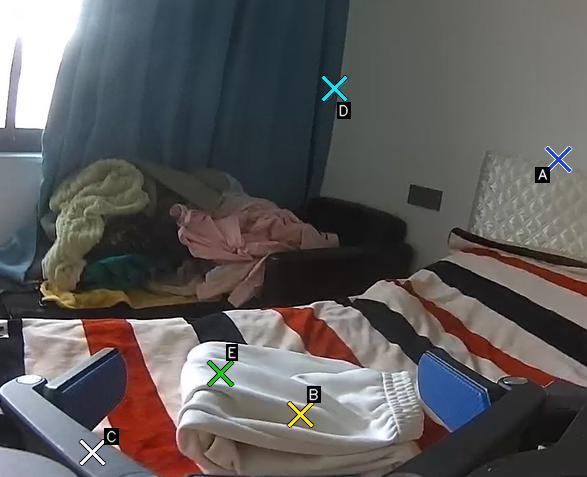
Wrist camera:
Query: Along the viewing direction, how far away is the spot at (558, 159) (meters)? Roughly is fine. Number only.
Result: 1.5
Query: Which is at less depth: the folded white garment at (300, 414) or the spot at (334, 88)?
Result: folded white garment at (300, 414)
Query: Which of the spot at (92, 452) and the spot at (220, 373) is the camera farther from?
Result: spot at (220, 373)
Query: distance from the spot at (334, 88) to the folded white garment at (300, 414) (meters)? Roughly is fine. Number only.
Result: 2.1
